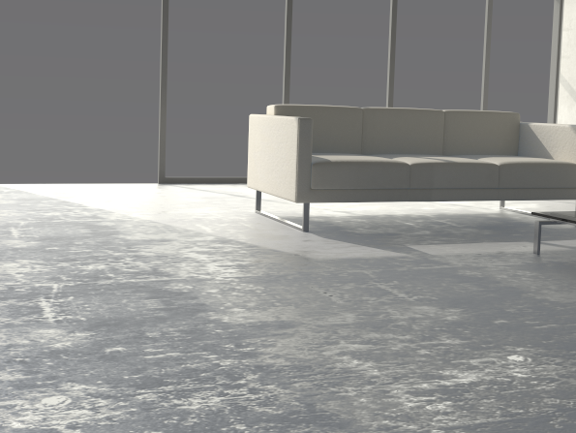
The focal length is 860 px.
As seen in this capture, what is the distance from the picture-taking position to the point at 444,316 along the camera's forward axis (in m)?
2.75

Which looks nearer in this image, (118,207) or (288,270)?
(288,270)

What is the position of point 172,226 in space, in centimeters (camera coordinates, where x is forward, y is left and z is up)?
(451, 60, -5)

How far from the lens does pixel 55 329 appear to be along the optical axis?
96.3 inches

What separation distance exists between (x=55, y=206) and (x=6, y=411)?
346 cm

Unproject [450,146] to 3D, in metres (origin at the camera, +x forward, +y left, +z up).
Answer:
(5.38, -1.02, 0.44)

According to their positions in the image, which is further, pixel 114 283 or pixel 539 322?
pixel 114 283

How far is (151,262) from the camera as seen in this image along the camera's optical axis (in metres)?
3.48

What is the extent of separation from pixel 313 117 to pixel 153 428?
3447 mm

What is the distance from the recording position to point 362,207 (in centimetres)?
561

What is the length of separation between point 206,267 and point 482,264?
1.18 metres

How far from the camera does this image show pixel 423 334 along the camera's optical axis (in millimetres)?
2524

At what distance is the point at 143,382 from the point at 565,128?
382 centimetres

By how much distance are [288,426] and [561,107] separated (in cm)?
555

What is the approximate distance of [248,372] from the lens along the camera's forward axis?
212cm

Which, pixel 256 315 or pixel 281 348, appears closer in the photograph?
pixel 281 348

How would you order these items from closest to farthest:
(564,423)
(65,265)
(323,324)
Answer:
(564,423) < (323,324) < (65,265)

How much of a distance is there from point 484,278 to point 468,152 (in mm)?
2176

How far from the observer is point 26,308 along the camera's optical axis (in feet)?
8.78

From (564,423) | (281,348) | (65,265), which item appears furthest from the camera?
(65,265)

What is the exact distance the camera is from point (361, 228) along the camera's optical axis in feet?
15.3

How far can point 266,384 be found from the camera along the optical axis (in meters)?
2.04

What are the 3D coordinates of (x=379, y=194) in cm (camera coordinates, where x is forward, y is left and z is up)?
(458, -49, 12)
